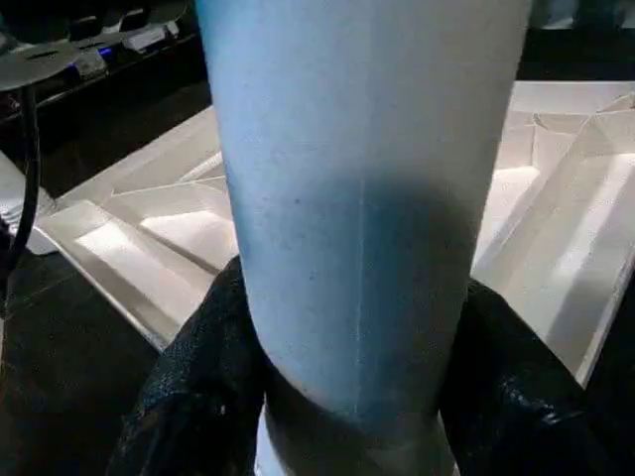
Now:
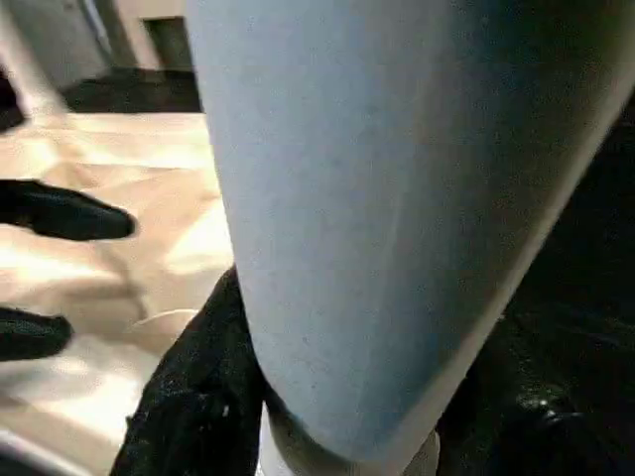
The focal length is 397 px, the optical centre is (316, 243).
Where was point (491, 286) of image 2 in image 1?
on the gripper
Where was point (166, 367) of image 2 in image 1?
on the gripper
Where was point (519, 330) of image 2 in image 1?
on the gripper
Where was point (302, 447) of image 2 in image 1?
on the gripper
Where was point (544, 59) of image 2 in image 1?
on the gripper
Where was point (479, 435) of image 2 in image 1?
on the gripper
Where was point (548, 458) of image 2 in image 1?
on the gripper
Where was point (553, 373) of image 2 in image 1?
on the gripper
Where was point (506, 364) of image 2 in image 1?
on the gripper
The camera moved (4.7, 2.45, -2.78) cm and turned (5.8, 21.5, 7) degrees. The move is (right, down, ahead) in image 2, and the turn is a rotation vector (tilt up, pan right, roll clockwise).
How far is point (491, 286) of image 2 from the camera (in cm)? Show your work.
Match in image 1: it moves with the camera, so can't triangulate
Depth by eye: about 5.3 cm
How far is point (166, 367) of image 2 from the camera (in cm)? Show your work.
Match in image 1: it moves with the camera, so can't triangulate
Depth by eye: about 6.7 cm
